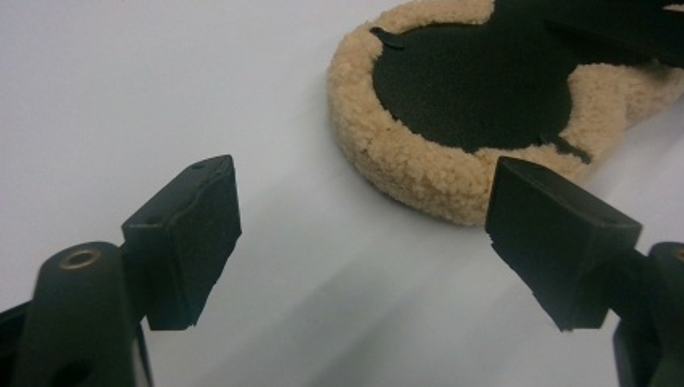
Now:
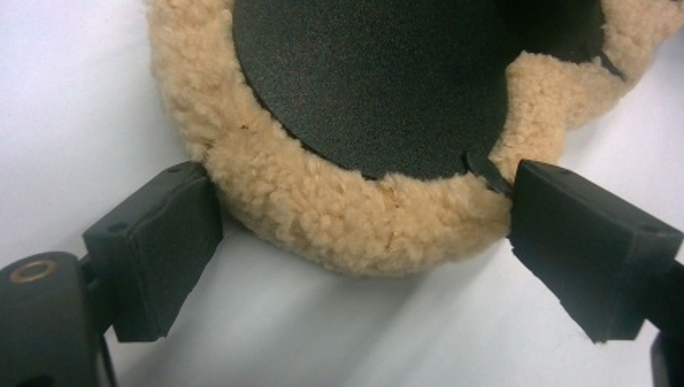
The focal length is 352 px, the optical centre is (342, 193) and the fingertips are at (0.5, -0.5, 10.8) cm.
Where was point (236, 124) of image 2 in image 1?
[383, 128]
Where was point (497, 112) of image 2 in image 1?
[563, 106]
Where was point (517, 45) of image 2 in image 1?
[578, 60]
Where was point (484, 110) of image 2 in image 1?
[553, 106]
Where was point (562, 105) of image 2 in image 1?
[619, 94]
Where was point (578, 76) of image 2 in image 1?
[633, 73]
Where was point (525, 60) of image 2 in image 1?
[580, 70]
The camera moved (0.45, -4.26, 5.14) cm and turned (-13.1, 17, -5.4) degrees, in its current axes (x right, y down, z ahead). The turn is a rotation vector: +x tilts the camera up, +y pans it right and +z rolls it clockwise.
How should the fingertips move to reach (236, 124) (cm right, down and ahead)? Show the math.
Same point in image 1: (383, 128)
Lens distortion: small
With the camera's turn undone = (383, 128) rotated by (13.1, -17, 5.4) degrees = (287, 38)
Parallax in y = 38 - 124 = -86 px
Pixels from centre = 38 - 193 = -155 px
Depth = (focal length * move down - pixels from centre * move ahead) / parallax = (352 * (-4.26) - (-155) * 5.14) / (-86) = (-1499.52 - (-796.7)) / (-86) = -702.82 / (-86) = 8.2 cm
Right of the camera = (x - centre x) * depth / focal length = (236 - 342) * 8.2 / 352 = -2.5 cm
Down from the camera = (y - centre y) * depth / focal length = (124 - 193) * 8.2 / 352 = -1.6 cm
Offset = (right, down, depth) - fingertips = (-2.5, -1.6, 8.2) - (0.5, -0.5, 10.8) = (-3.0, -1.1, -2.6) cm
Would closing now pinch that exact spot? no
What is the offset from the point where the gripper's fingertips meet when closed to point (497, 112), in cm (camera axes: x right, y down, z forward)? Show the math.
Same point in image 1: (563, 106)
Lens distortion: small
With the camera's turn undone = (563, 106) rotated by (13.1, -17, 5.4) degrees = (457, 48)
Parallax in y = 48 - 112 = -64 px
Pixels from centre = 48 - 193 = -145 px
Depth = (focal length * move down - pixels from centre * move ahead) / parallax = (352 * (-4.26) - (-145) * 5.14) / (-64) = (-1499.52 - (-745.3)) / (-64) = -754.22 / (-64) = 11.8 cm
Right of the camera = (x - centre x) * depth / focal length = (497 - 342) * 11.8 / 352 = 5.2 cm
Down from the camera = (y - centre y) * depth / focal length = (112 - 193) * 11.8 / 352 = -2.7 cm
Offset = (right, down, depth) - fingertips = (5.2, -2.7, 11.8) - (0.5, -0.5, 10.8) = (4.7, -2.2, 1.0) cm
Would closing now pinch that exact spot? no
